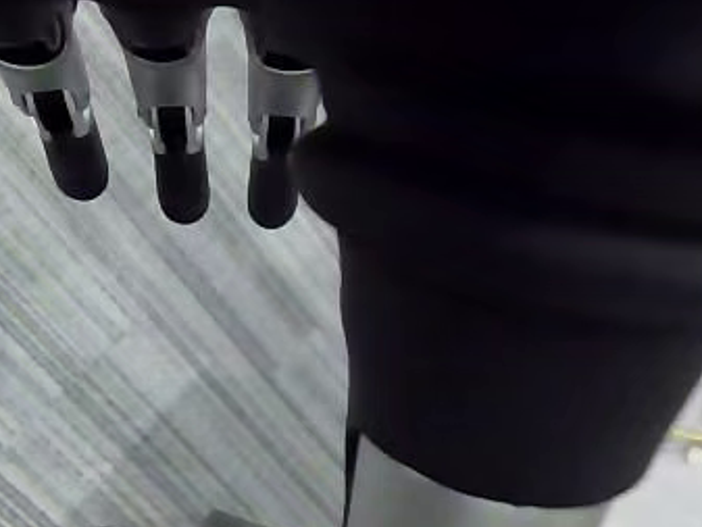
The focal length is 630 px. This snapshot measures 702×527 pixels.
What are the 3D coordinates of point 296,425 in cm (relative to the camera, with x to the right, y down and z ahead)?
(-6.5, 19.5, 74.1)

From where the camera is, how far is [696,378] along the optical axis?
64 millimetres

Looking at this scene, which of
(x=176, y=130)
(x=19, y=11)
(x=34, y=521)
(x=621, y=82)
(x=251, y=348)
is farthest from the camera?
(x=251, y=348)

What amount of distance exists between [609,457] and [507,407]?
0.040 feet

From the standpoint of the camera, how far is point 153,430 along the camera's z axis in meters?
0.642

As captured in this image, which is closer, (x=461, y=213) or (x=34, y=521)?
(x=461, y=213)

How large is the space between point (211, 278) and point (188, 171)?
0.540 meters

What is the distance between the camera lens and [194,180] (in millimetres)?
177

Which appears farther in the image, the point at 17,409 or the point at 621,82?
the point at 17,409

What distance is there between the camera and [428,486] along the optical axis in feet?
0.215

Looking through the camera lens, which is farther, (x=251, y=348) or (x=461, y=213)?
(x=251, y=348)

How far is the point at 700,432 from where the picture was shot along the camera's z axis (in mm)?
805

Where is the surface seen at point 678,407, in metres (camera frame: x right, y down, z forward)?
(0.032, 0.014, 0.065)

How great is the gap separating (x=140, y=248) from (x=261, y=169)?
0.533 m

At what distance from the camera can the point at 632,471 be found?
66 millimetres

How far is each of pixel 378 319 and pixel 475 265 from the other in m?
0.013

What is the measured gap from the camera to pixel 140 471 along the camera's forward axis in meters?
0.629

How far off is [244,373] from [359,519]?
2.142 ft

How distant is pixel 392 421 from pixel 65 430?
0.617 metres

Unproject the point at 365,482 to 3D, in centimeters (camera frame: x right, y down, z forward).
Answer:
(0.2, 2.5, 7.2)

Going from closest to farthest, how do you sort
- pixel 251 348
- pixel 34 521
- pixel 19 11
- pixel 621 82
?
pixel 621 82 < pixel 19 11 < pixel 34 521 < pixel 251 348

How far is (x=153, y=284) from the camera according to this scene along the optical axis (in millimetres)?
660

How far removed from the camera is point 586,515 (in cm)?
6.8
